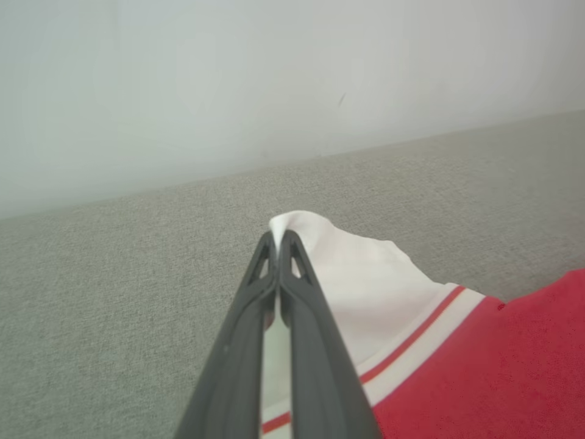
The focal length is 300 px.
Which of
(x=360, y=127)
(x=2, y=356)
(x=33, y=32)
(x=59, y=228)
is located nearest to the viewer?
(x=2, y=356)

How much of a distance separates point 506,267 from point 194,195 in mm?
223

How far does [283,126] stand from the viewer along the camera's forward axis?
17.25 inches

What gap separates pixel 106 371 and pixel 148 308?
0.036 metres

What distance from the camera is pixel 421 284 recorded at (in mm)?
181

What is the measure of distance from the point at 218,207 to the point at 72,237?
0.103 metres

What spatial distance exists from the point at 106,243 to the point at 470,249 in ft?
0.801

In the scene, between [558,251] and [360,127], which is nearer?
[558,251]

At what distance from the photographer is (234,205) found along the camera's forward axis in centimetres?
22.4

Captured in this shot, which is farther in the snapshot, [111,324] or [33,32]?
[33,32]

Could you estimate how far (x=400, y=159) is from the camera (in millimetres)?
284

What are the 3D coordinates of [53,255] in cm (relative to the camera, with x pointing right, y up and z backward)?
(-15.7, -2.3, -18.1)

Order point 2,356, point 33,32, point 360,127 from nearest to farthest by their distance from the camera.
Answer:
point 2,356 < point 33,32 < point 360,127

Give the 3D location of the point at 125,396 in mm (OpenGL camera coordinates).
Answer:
(-77, -81, -126)

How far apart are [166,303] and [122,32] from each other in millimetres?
306

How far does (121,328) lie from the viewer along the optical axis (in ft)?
0.484

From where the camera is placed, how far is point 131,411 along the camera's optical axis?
12.2 centimetres

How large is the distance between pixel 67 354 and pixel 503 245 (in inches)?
10.63

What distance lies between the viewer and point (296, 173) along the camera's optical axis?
0.260 m

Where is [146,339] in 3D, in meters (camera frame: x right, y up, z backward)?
(-0.075, -0.062, -0.144)

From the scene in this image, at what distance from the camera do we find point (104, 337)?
14.4 centimetres

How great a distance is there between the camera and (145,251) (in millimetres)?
186
